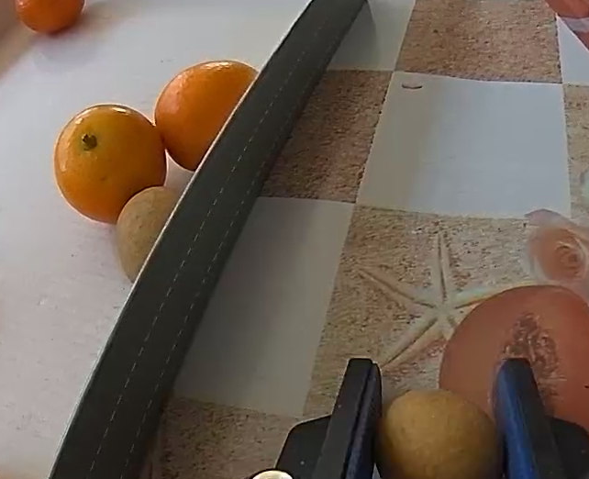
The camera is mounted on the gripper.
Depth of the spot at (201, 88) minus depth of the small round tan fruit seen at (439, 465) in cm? 6.7 cm.
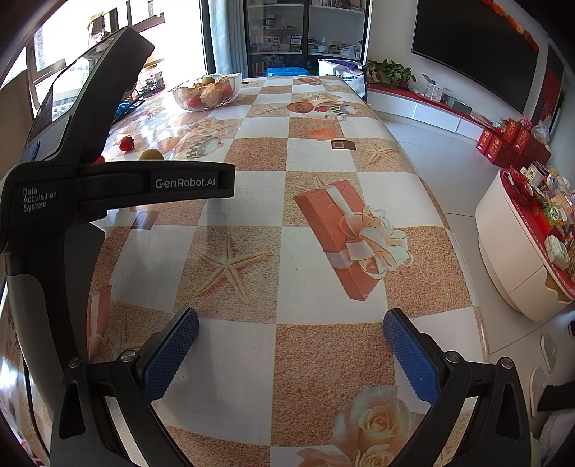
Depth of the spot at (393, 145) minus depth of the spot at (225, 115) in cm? -6.3 cm.
